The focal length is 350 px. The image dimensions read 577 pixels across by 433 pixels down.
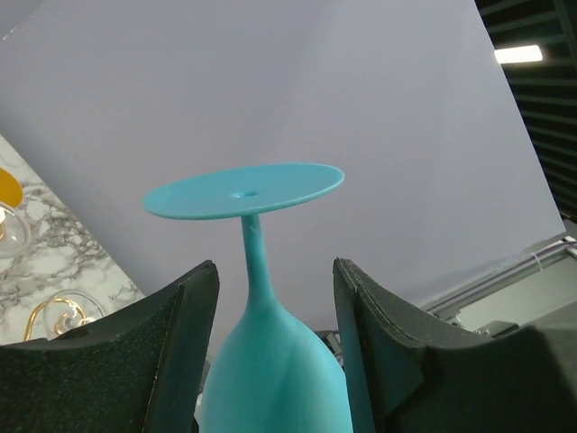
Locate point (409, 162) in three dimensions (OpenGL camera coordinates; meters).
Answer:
(0.253, 0.125, -0.757)

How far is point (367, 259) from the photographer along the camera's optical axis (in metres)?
0.849

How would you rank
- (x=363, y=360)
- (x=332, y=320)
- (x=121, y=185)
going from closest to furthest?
(x=363, y=360)
(x=121, y=185)
(x=332, y=320)

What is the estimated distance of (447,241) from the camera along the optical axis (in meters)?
0.821

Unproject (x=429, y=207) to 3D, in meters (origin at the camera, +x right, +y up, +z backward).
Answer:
(0.309, 0.030, -0.792)

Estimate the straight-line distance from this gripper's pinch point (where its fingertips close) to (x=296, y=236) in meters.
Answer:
0.689

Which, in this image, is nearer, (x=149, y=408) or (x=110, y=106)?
(x=149, y=408)

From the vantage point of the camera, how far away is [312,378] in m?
0.143

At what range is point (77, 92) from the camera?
752 millimetres

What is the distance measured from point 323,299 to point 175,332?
0.827 m

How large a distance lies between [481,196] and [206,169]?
2.021ft

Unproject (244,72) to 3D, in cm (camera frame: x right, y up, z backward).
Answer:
(-9.6, 30.2, -71.6)

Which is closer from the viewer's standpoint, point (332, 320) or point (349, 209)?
point (349, 209)

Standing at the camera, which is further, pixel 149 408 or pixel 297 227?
pixel 297 227

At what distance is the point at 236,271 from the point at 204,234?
122mm

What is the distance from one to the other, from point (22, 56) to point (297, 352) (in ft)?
2.967

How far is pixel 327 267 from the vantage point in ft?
2.832

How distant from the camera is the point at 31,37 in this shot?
0.717 m

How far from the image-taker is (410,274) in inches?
33.75

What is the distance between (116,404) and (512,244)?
0.930 m

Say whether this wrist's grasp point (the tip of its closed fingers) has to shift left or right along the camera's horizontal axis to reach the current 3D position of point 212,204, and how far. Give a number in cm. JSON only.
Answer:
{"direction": "left", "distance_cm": 2.1}

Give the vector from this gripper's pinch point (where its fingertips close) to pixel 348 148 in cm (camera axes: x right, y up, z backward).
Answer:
(12.8, 17.4, -60.5)

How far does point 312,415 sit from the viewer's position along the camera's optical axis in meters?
0.138

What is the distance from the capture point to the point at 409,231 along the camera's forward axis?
0.815 meters

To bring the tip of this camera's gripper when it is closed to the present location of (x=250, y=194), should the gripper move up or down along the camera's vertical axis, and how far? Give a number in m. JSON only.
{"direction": "up", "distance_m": 0.028}

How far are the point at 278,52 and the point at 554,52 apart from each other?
2.473m

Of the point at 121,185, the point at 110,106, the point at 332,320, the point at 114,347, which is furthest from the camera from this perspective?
the point at 332,320
